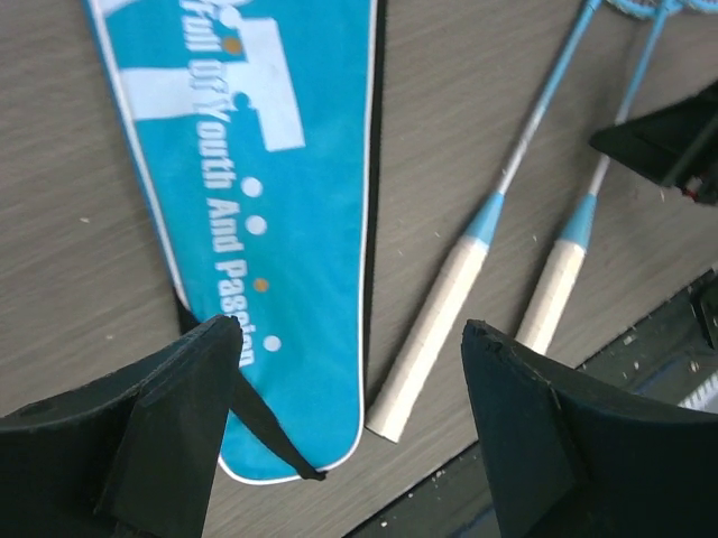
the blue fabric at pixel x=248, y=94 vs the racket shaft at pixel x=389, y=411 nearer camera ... The blue fabric
